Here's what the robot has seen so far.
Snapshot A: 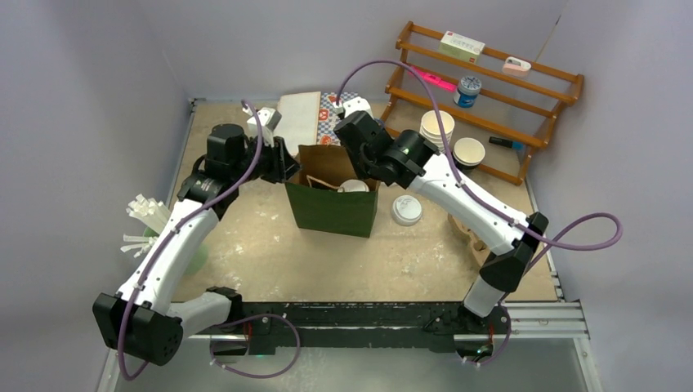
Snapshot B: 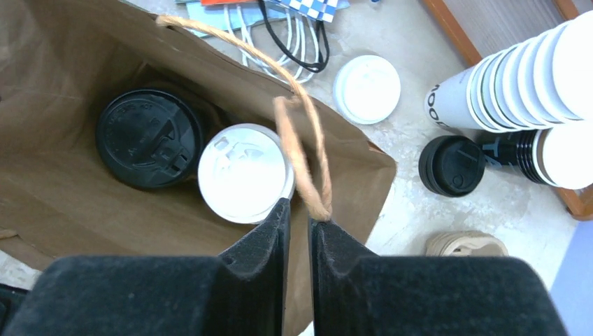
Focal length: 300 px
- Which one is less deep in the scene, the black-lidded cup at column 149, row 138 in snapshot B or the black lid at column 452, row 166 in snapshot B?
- Of the black-lidded cup at column 149, row 138 in snapshot B and the black lid at column 452, row 166 in snapshot B, the lower depth value goes to the black-lidded cup.
